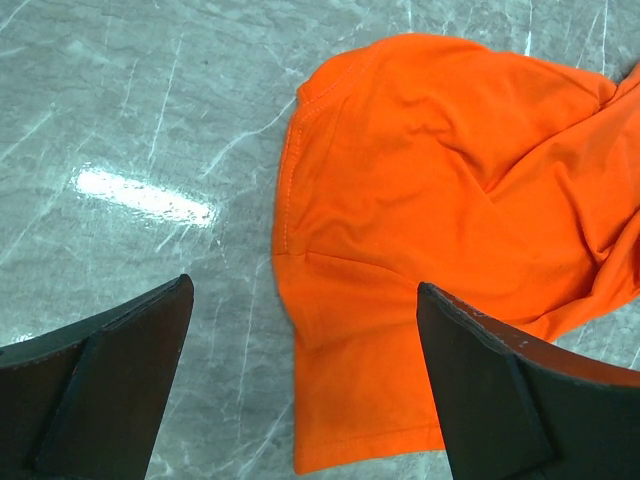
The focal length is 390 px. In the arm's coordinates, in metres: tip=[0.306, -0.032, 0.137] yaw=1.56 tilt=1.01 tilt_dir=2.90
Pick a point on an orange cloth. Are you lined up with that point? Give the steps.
Orange cloth: pixel (454, 164)
Where the gripper would land if lowered straight down: (247, 283)
Error right in the picture ≈ 0.161 m
Error up in the picture ≈ 0.097 m
Picture right, in the arm's axes = (cos(yaw), sin(yaw)) = (cos(1.56), sin(1.56)) = (0.011, 1.000)
Picture up, in the arm's axes = (-sin(yaw), cos(yaw)) = (-1.000, 0.011)
Move = error right · picture right + error up · picture up = 0.161 · (0.011, 1.000) + 0.097 · (-1.000, 0.011) = (-0.095, 0.162) m
Goal = tip + move = (0.306, -0.032) + (-0.095, 0.162) = (0.211, 0.130) m
Distance to move = √((-0.095)² + 0.162²) = 0.188 m
Lined up (within 0.02 m)? 0.188 ≥ 0.02, so no
